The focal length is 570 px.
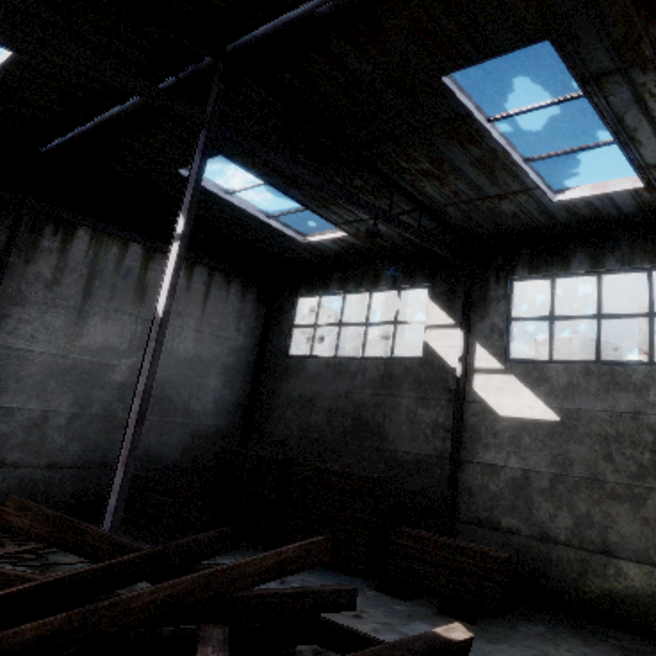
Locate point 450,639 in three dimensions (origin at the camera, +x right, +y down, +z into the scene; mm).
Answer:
(1345, 3209, 6402)

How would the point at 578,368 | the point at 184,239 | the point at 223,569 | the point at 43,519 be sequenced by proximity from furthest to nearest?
the point at 578,368
the point at 184,239
the point at 43,519
the point at 223,569

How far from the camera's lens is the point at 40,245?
1537cm

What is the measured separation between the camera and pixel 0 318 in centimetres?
1488

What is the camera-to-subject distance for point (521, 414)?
12787 mm

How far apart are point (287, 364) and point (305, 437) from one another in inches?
98.7

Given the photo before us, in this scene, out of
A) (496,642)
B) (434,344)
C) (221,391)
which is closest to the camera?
(496,642)

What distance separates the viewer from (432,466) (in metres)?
14.3

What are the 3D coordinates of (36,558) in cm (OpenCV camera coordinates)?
(-518, 408, 1206)

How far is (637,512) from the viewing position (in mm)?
10721

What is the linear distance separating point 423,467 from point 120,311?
9.24 m

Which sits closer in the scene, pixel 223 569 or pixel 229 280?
pixel 223 569

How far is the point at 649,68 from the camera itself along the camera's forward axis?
7243 mm

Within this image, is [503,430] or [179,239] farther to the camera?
[503,430]

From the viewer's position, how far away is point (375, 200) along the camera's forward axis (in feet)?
44.2

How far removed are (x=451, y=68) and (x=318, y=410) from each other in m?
11.4

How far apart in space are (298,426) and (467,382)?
6.05m

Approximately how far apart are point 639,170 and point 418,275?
278 inches

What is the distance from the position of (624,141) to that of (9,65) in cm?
1118

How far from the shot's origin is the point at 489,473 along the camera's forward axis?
1313 centimetres

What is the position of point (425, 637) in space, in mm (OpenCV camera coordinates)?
(1066, 3129, 6319)

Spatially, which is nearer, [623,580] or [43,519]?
[43,519]

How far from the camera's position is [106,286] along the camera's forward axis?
1650 cm
